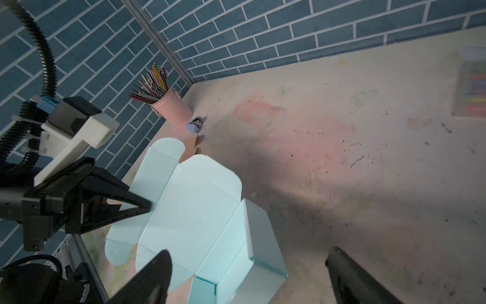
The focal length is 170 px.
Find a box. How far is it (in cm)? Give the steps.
Location: (213, 230)
Edges: (179, 286), (237, 176)
Span in the image = √((237 − 179)² + (286 − 176)²) = 124 px
Physical span ≈ 18.2 cm
Distance = focal length × physical span ÷ span in the image = 170 × 18.2 ÷ 124 = 25.0 cm
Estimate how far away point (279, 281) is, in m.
0.15
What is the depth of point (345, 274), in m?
0.08
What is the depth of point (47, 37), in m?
0.51
